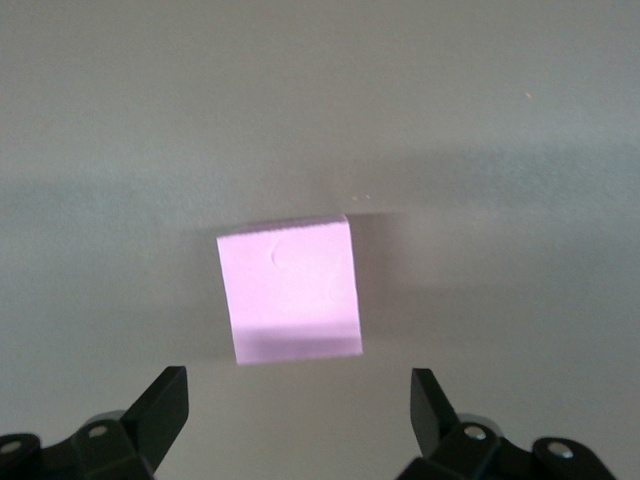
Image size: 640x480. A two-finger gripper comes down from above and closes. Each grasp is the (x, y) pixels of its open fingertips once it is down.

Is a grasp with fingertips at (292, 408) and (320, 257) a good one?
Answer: No

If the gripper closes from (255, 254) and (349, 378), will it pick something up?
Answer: No

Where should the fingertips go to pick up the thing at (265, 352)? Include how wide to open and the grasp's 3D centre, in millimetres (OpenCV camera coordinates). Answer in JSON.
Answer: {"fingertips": [[222, 287], [375, 271]], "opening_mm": 83, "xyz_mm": [-14, 19, 208]}

